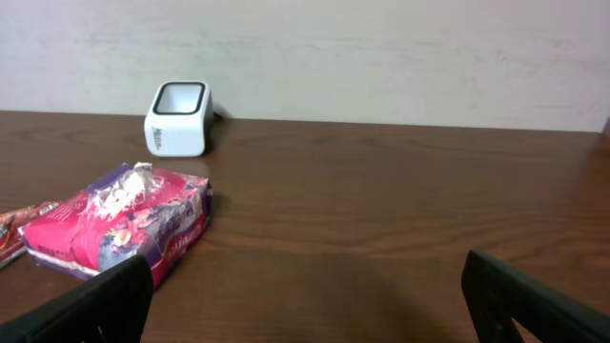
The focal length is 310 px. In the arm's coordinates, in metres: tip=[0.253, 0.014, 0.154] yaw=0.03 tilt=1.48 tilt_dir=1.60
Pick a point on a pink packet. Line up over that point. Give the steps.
Pink packet: pixel (120, 221)
Where the gripper would land: below the picture
Gap right in the picture ≈ -0.158 m
Gap up in the picture ≈ 0.143 m
Picture right, in the arm's axes = (cos(yaw), sin(yaw)) = (cos(0.03), sin(0.03)) = (1.000, 0.030)
Picture up, in the arm's axes = (-sin(yaw), cos(yaw)) = (-0.030, 1.000)
Move = gap right × picture right + gap up × picture up = -0.158 × (1.000, 0.030) + 0.143 × (-0.030, 1.000) = (-0.162, 0.138) m
New position = tip + move = (0.253, 0.014) + (-0.162, 0.138) = (0.091, 0.152) m
Length of the move = √((-0.162)² + 0.138²) = 0.213 m
Already lined up (within 0.02 m)? 0.213 ≥ 0.02, so no
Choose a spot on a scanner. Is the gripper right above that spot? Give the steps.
Scanner: pixel (178, 118)
Where the gripper would land: below the picture
Gap right in the picture ≈ -0.183 m
Gap up in the picture ≈ 0.366 m
Picture right, in the arm's axes = (cos(yaw), sin(yaw)) = (cos(0.03), sin(0.03)) = (1.000, 0.030)
Picture up, in the arm's axes = (-sin(yaw), cos(yaw)) = (-0.030, 1.000)
Move = gap right × picture right + gap up × picture up = -0.183 × (1.000, 0.030) + 0.366 × (-0.030, 1.000) = (-0.194, 0.361) m
New position = tip + move = (0.253, 0.014) + (-0.194, 0.361) = (0.059, 0.375) m
Length of the move = √((-0.194)² + 0.361²) = 0.410 m
Lined up (within 0.02 m)? 0.410 ≥ 0.02, so no
